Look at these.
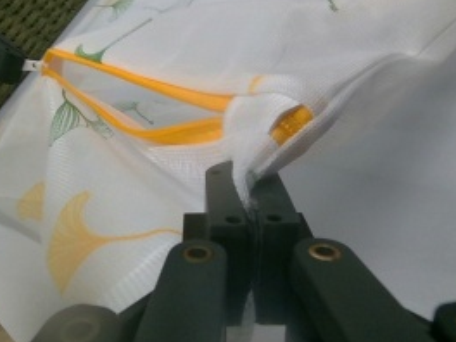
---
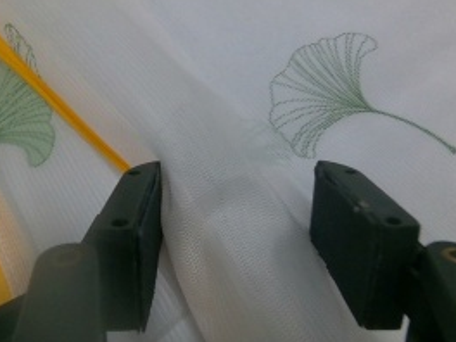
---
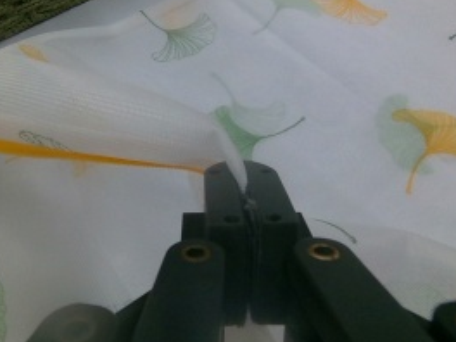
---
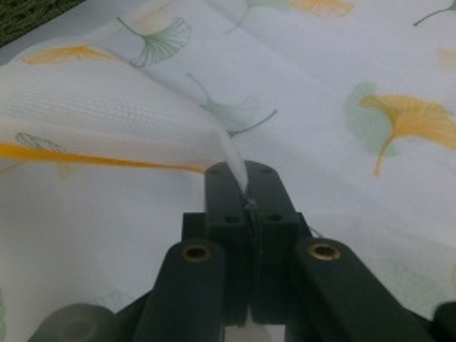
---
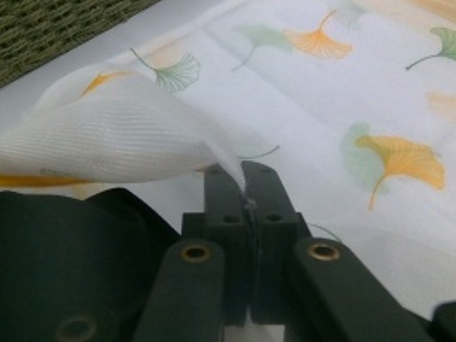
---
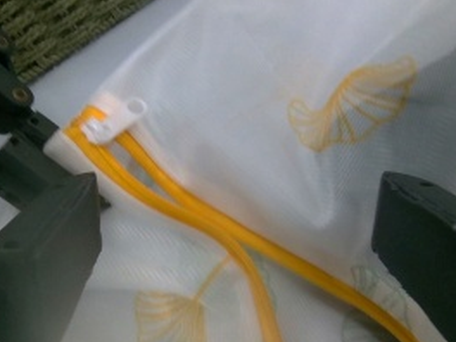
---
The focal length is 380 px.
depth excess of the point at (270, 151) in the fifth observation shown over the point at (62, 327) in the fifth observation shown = 19.0cm
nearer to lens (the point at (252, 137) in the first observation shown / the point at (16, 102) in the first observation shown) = The point at (252, 137) in the first observation shown
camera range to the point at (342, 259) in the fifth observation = 7.1cm
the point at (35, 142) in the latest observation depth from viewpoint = 12.2cm
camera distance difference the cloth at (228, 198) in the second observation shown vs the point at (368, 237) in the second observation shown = 2.5cm
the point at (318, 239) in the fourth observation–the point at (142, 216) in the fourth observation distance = 13.1cm
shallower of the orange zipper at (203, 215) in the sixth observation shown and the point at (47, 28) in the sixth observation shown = The orange zipper at (203, 215) in the sixth observation shown
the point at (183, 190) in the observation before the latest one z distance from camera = 23.1cm
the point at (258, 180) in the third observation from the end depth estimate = 10.4cm
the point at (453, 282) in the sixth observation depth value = 7.3cm
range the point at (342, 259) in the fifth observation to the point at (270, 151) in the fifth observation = 17.5cm
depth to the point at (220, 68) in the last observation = 16.0cm
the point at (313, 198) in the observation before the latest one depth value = 22.3cm
